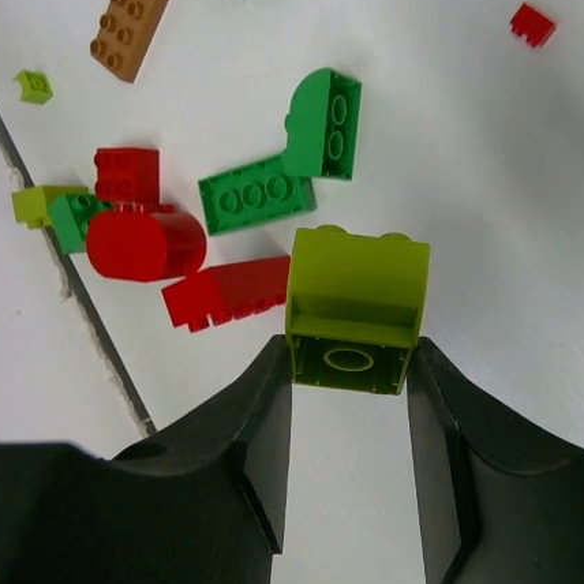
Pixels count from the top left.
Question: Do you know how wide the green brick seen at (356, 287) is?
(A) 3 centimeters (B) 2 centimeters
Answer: (A) 3 centimeters

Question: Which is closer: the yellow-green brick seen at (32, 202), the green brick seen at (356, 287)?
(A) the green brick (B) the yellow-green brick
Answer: (A) the green brick

